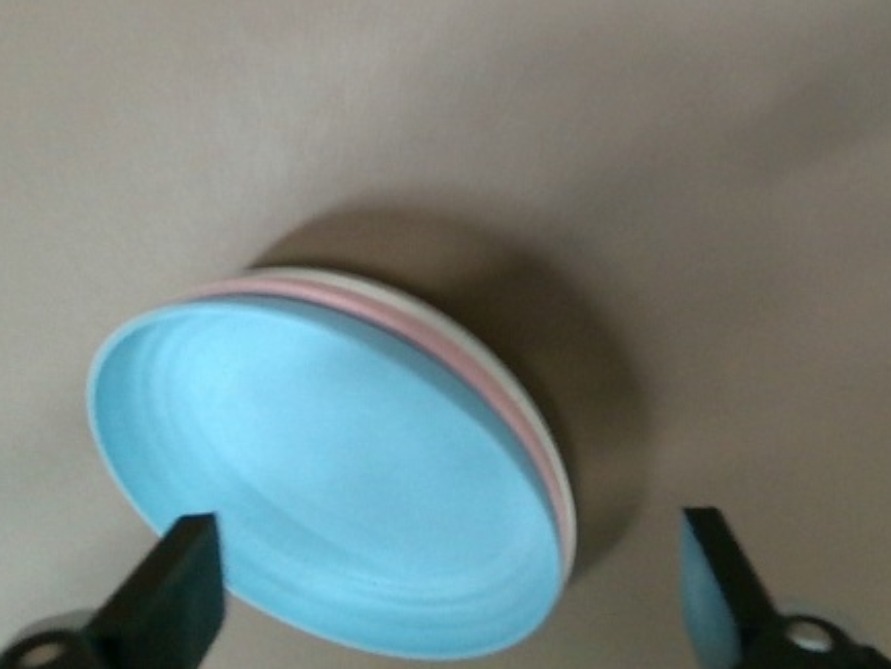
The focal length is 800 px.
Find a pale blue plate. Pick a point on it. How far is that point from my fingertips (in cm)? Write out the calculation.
Where the fingertips would meet: pixel (454, 521), depth ~ 16.4 cm
Pale blue plate: pixel (381, 505), depth ~ 31.8 cm
Forward = object depth - fingertip depth = 31.8 - 16.4 = 15.4 cm
Right of the fingertips ~ -3.9 cm
Down from the fingertips ~ 5.0 cm
Total distance = sqrt(forward**2 + right**2 + down**2) = sqrt(15.4**2 + (-3.9)**2 + 5.0**2) = 16.7 cm
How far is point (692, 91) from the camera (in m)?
0.239
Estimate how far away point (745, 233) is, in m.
0.250
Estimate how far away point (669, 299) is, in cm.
26.7
